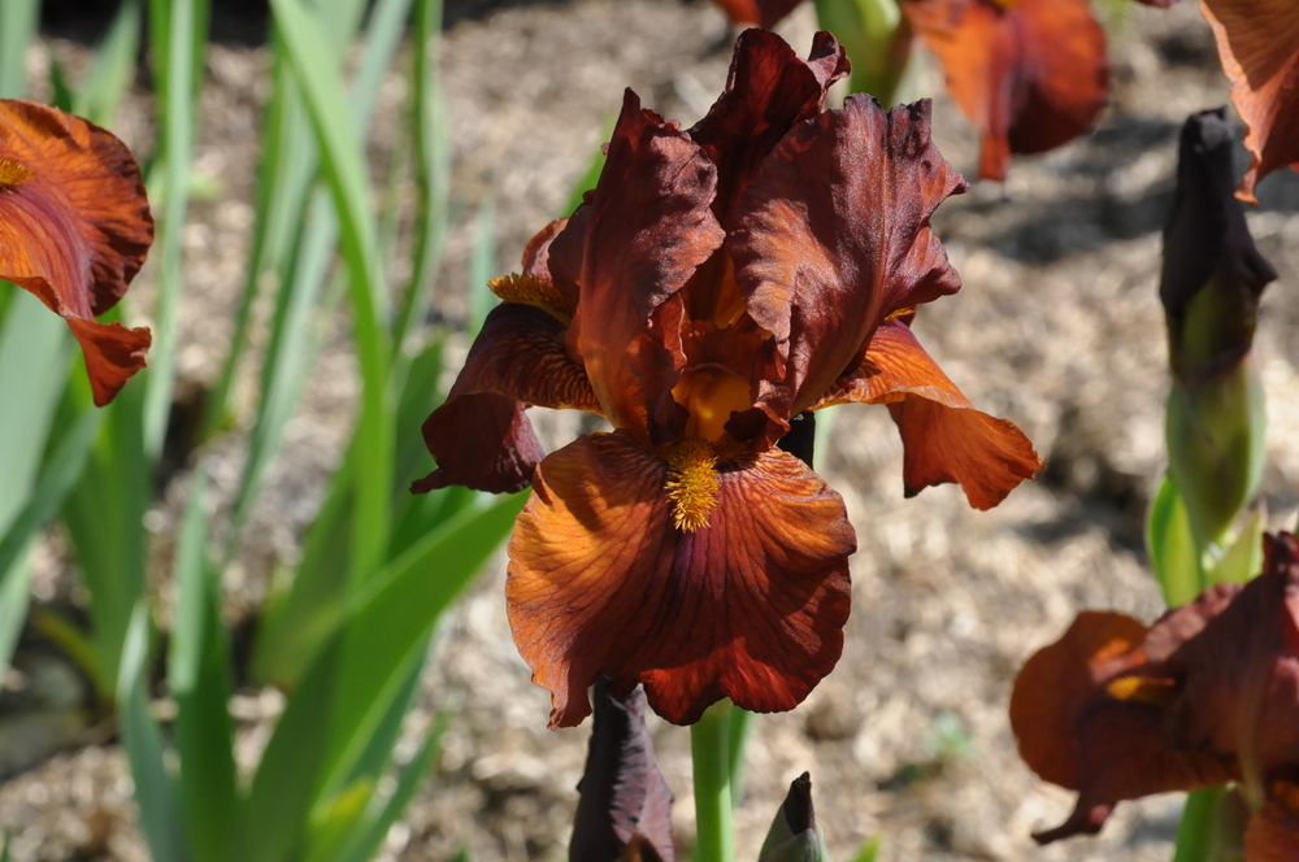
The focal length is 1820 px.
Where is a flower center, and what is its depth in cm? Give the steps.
Location: (691, 482)
Endpoints: (691, 438), (691, 531)
Size in the image = 531 − 438 = 93 px
Real size ≈ 1.6 cm
Distance from the camera = focal length × real size / size in the image = 1820 × 1.6 / 93 = 31.3 cm
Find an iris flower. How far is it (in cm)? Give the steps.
Location: (716, 388)
Endpoints: (576, 721), (841, 51)
Size in the image = √((841 − 576)² + (721 − 51)²) = 721 px
Real size ≈ 12.0 cm
Distance from the camera = focal length × real size / size in the image = 1820 × 12.0 / 721 = 30.3 cm
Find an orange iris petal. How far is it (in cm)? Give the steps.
Location: (677, 583)
Endpoints: (511, 570), (848, 591)
Size in the image = √((848 − 511)² + (591 − 570)²) = 338 px
Real size ≈ 5.5 cm
Distance from the camera = focal length × real size / size in the image = 1820 × 5.5 / 338 = 29.6 cm
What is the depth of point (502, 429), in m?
0.34
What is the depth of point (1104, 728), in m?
0.39
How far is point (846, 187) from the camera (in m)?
0.30
